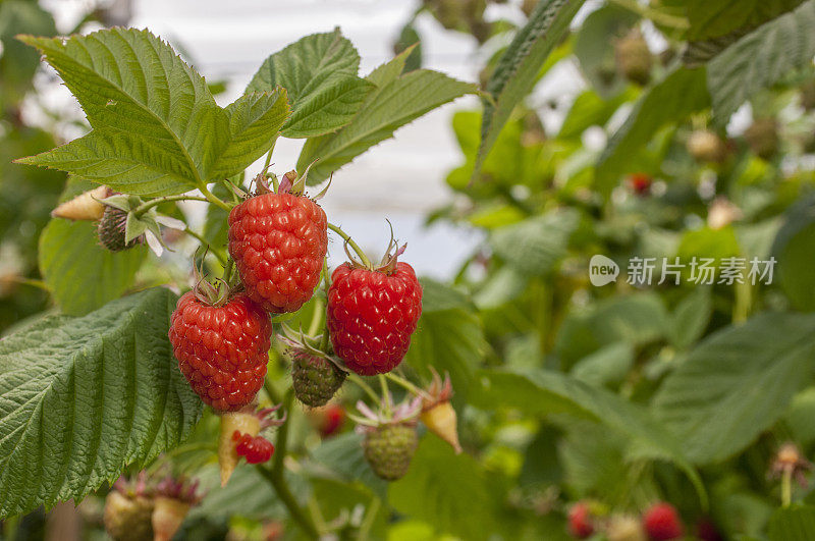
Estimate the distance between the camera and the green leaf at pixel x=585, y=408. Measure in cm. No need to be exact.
The distance from the camera to the green leaf at pixel x=585, y=408 is 29 cm.
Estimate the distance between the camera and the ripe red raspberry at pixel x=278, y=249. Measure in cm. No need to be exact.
The distance from the camera to the ripe red raspberry at pixel x=278, y=249 is 19 cm.
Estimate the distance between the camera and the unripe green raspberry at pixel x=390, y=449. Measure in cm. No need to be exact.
The distance from the camera to the unripe green raspberry at pixel x=390, y=449 is 26 cm.
